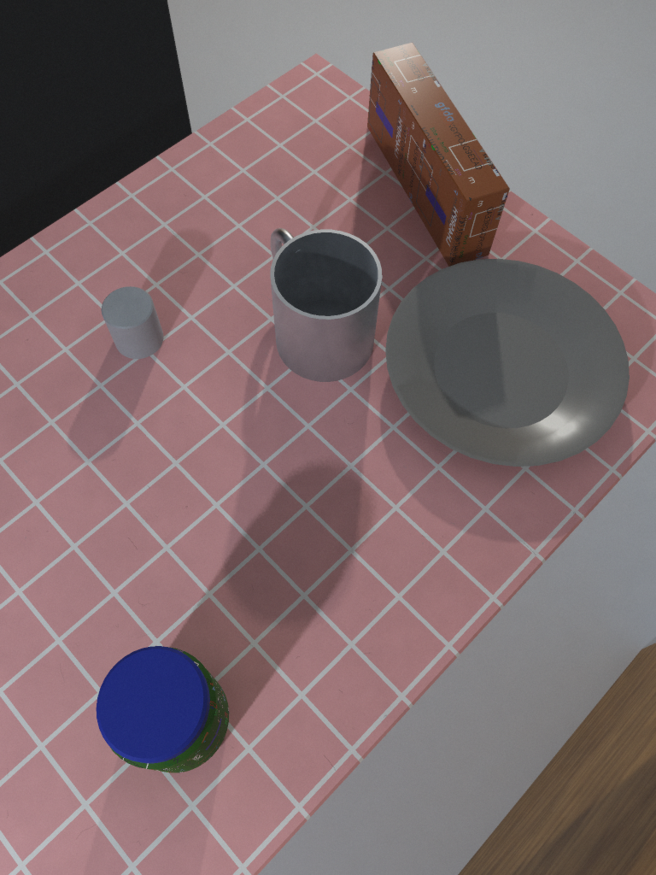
distance from the box located at x=435, y=155 to the jar located at x=162, y=710 (inches): 19
distance from the plate located at x=507, y=362 to the cylinder located at x=132, y=322 (inches): 12
distance point x=531, y=351 to point x=75, y=173 (inches): 29
measured depth of the cylinder located at x=132, y=322 (inches): 23
range point x=84, y=673 to point x=332, y=355 (inches): 12
depth of the box located at x=435, y=155 (inches): 25
camera-to-plate located at x=507, y=362 distance (inches): 25
